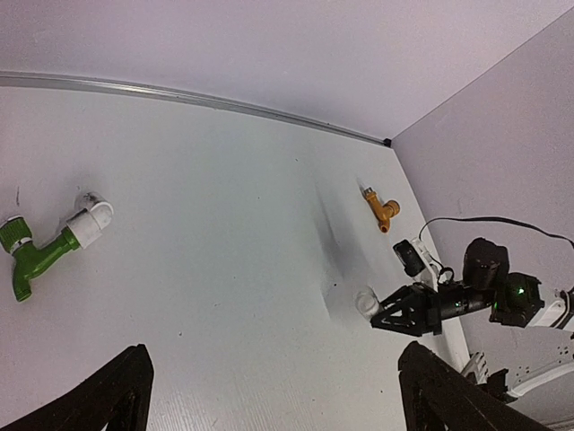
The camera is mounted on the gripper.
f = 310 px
Measured from the camera, what are the coordinates of the green knob along x right, y up, z backward? Please use meters. Answer: (-0.276, -0.020, -0.235)
If the gripper had to move its fingertip point to the faucet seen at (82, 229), what x, y, z displacement in meters along the camera axes (x right, y up, z backward) would that be? Answer: (-0.209, 0.031, -0.184)
